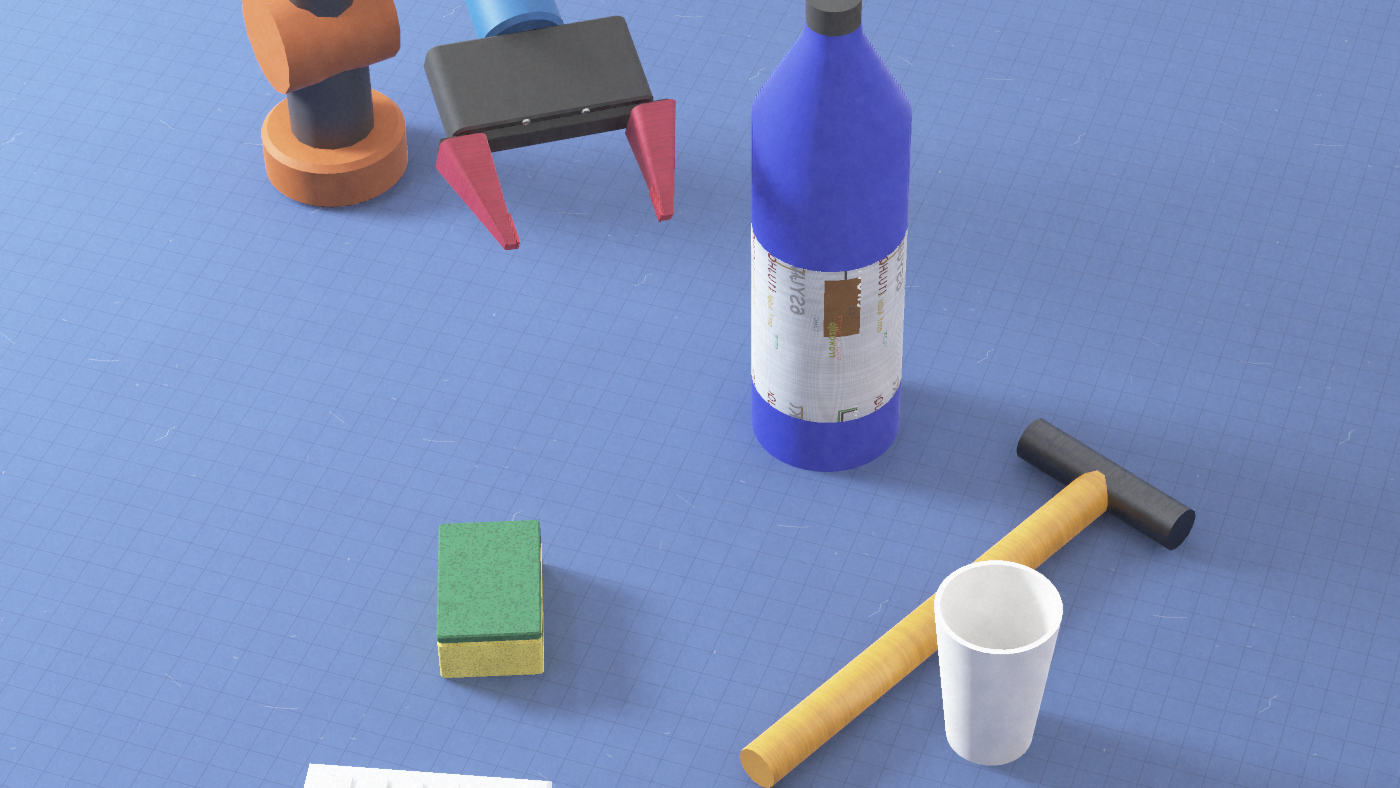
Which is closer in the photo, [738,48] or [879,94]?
[879,94]

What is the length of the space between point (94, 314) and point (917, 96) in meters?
0.561

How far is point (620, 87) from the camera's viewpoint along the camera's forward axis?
177.5 centimetres

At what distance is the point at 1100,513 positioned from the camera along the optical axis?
73.27 inches

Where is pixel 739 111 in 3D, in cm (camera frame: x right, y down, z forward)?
(2.6, -18.7, 215.3)

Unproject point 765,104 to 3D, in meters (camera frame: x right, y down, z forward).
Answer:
(0.036, -0.157, 1.762)

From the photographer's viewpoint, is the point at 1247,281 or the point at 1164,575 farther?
the point at 1247,281

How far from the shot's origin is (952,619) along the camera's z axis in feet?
5.638

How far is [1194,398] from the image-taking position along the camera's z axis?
76.58 inches

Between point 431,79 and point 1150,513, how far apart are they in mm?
473

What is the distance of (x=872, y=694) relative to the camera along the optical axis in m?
1.754

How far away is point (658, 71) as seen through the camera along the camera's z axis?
2185 mm

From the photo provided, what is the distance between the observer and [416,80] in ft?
7.157

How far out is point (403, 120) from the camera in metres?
2.099

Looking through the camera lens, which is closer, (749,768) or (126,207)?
(749,768)

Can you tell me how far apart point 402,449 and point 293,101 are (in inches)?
10.64

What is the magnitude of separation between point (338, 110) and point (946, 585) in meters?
0.576
